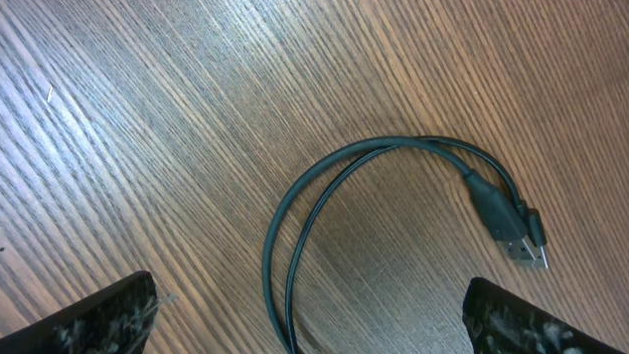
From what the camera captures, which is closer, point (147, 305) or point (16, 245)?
point (147, 305)

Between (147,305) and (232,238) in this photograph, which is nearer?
(147,305)

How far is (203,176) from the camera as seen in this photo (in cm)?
15.3

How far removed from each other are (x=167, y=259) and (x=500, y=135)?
0.565 feet

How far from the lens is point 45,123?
0.482ft

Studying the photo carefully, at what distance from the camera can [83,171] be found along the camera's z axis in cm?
15.1

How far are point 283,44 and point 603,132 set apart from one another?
156 millimetres

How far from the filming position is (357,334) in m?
0.170

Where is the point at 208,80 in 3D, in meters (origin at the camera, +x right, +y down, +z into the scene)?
(-0.048, -0.043, 0.144)

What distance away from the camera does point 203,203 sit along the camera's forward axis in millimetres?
155

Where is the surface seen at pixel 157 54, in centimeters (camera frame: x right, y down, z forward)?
(-7.0, -5.4, 14.2)

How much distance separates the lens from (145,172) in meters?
0.152

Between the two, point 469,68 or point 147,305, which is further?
point 469,68

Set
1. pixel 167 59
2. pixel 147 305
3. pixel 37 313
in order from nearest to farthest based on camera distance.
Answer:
pixel 147 305, pixel 167 59, pixel 37 313

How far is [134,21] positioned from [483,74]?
157 millimetres

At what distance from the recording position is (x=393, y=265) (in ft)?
0.533

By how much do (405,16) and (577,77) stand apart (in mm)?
85

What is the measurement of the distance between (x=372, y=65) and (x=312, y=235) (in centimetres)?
8.4

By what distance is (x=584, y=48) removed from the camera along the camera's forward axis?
0.472 feet

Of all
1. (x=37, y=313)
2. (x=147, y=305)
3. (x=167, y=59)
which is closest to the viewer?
(x=147, y=305)

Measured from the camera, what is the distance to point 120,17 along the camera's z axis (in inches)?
5.47

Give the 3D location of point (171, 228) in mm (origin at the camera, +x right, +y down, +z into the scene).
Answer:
(-70, 25, 157)

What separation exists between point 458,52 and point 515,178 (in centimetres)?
6.6
